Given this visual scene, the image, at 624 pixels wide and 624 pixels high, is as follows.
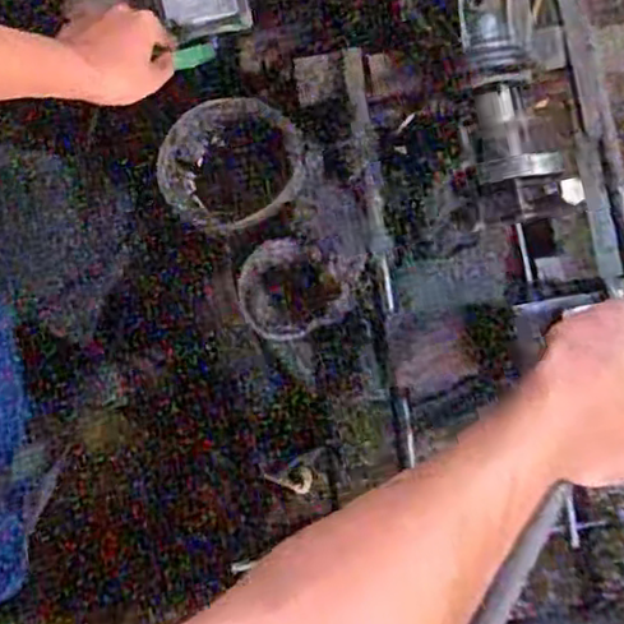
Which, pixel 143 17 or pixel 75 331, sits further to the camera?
pixel 75 331

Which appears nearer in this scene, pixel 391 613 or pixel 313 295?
pixel 391 613

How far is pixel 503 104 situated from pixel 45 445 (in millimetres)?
455

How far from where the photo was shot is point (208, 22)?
0.74 metres

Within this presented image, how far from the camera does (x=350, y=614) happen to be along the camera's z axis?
13.41 inches

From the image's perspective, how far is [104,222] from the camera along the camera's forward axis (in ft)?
2.33

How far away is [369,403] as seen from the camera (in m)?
0.71

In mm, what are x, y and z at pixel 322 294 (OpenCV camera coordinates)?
(7, -19, 725)

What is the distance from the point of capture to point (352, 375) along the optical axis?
71.9 centimetres

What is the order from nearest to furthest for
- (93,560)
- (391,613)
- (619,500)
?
(391,613) < (93,560) < (619,500)

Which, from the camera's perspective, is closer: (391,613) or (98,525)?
(391,613)

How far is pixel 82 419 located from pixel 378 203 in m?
0.30

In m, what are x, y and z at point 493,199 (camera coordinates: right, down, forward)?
(0.142, -0.093, 0.677)

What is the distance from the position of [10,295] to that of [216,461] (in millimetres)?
217

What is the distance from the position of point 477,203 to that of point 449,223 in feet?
0.09

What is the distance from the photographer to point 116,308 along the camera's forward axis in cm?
71.9

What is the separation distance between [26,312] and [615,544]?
0.53 metres

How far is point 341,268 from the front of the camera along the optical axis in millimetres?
719

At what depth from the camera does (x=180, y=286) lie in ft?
2.39

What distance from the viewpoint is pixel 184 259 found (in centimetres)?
72.5

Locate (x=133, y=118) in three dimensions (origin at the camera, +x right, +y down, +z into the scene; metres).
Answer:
(-0.160, -0.174, 0.715)

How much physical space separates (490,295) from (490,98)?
156mm

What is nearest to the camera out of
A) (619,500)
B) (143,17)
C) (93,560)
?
(143,17)
